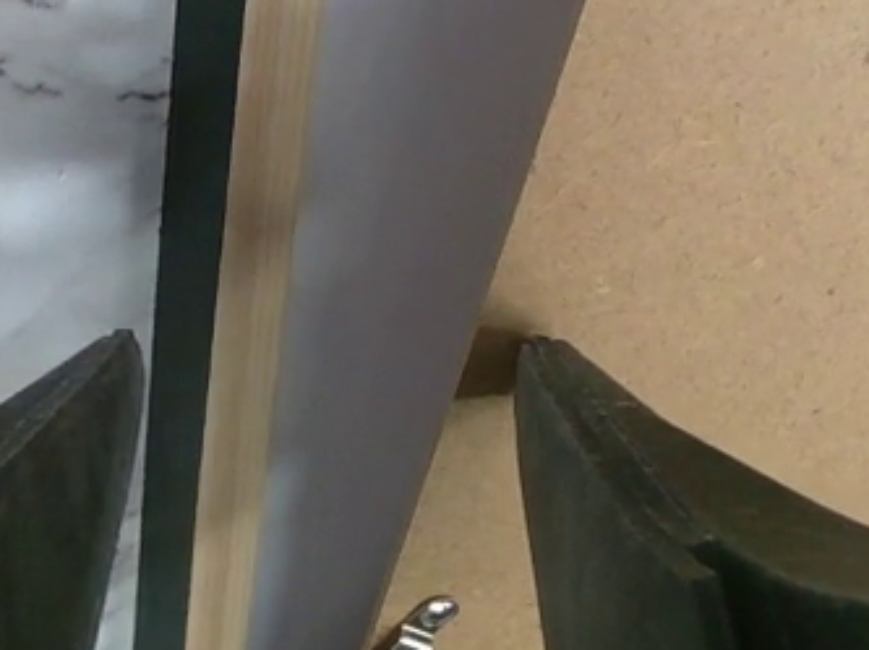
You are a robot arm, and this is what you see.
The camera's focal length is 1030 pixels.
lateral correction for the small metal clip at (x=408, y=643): right
